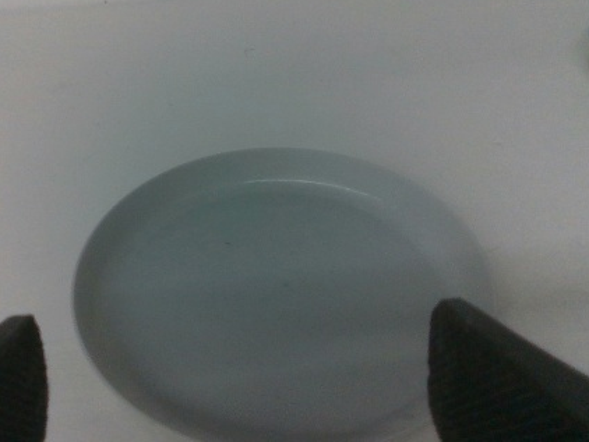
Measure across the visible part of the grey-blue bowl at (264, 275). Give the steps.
True size ~ 19.3 cm
Edges: (74, 294), (490, 294)
Size in the image = 490 - 74 = 416 px
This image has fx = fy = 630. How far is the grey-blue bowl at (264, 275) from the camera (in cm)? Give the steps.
Distance from the camera = focal length * true size / size in the image = 630 * 19.3 / 416 = 29.2 cm
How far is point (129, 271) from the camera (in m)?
0.32
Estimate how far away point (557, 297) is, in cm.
29.2
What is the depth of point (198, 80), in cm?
48.0
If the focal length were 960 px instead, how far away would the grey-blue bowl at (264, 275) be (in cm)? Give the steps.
Distance from the camera = focal length * true size / size in the image = 960 * 19.3 / 416 = 44.5 cm
